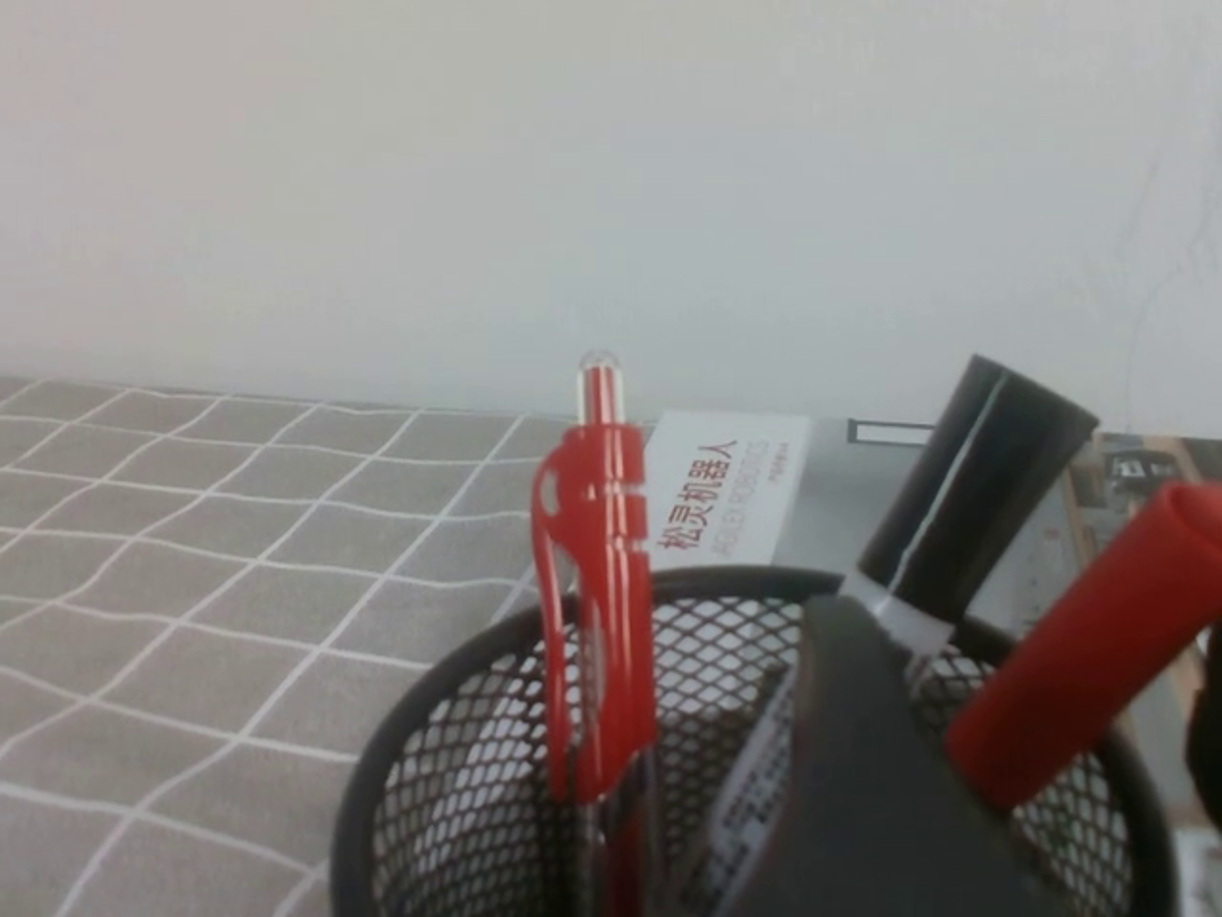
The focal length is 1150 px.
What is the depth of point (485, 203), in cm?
45.0
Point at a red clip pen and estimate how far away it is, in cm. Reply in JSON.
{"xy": [587, 501], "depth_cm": 16.0}
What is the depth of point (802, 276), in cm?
42.3
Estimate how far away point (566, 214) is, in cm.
44.2
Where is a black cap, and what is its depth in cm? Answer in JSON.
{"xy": [1007, 434], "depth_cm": 14.0}
